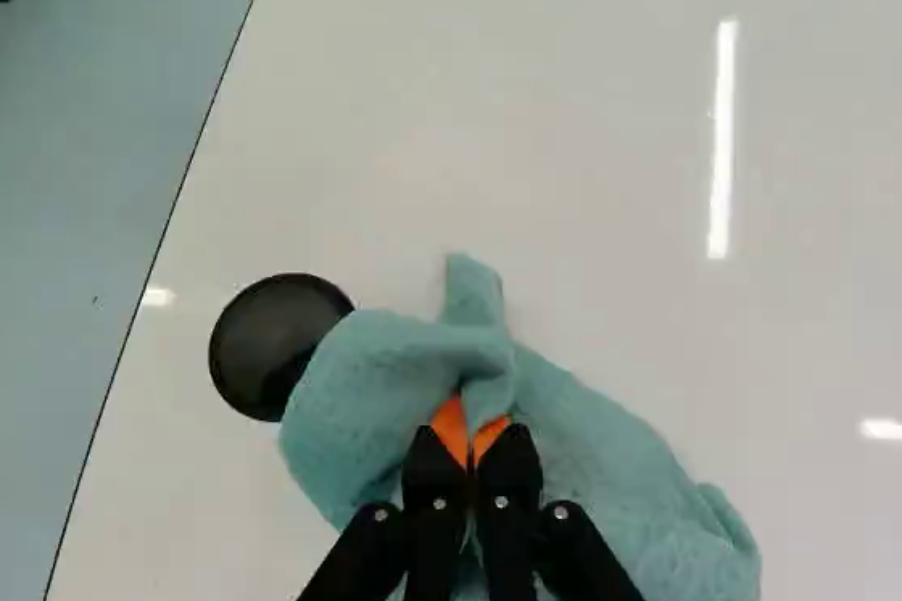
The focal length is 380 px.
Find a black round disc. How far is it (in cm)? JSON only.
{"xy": [268, 331], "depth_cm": 22.4}
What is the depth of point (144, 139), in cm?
118.3
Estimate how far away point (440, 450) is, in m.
0.133
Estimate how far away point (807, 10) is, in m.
0.276
